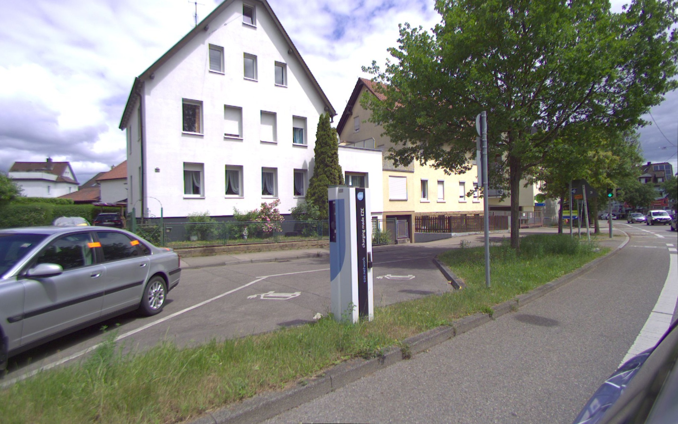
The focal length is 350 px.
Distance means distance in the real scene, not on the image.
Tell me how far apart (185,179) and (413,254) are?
11.3 meters

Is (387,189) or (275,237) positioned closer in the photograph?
(275,237)

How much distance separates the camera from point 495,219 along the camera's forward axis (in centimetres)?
2656

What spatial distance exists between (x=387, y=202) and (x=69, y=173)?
65.7 m

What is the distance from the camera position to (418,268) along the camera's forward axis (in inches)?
401

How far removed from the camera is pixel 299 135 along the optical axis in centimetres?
2061

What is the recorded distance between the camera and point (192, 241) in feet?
50.1

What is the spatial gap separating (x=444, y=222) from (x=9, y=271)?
23.1m

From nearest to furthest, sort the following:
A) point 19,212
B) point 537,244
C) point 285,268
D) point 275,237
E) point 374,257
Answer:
point 285,268, point 537,244, point 374,257, point 275,237, point 19,212

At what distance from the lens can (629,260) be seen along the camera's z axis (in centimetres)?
1091

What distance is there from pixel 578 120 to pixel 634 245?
673 centimetres

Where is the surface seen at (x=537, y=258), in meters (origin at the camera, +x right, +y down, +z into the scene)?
(5.76, 1.37, 9.92)

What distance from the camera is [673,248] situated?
14.5 meters

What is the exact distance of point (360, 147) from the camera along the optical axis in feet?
71.8

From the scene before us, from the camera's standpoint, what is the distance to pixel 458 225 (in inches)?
940

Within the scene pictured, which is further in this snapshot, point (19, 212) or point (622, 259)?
point (19, 212)

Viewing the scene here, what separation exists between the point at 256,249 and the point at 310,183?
561 cm

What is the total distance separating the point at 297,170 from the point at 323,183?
2.45 metres

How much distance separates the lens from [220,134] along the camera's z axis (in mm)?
17401

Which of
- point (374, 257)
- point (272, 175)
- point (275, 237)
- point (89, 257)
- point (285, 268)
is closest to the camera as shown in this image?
point (89, 257)

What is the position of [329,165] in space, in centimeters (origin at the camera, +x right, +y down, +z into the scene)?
(-25, -223, 1927)

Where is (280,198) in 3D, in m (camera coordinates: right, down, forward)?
(-2.95, -0.49, 19.30)

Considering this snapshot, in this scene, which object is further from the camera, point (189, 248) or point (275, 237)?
point (275, 237)
